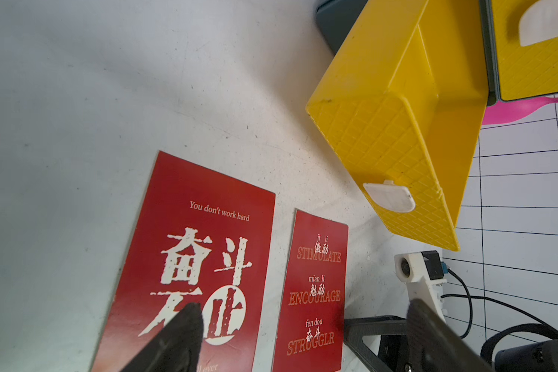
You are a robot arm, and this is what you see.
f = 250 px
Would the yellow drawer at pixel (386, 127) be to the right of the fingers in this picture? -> yep
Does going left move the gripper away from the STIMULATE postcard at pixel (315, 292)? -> yep
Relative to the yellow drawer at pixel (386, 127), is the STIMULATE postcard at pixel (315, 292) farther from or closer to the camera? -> farther
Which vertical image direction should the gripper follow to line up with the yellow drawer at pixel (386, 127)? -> up
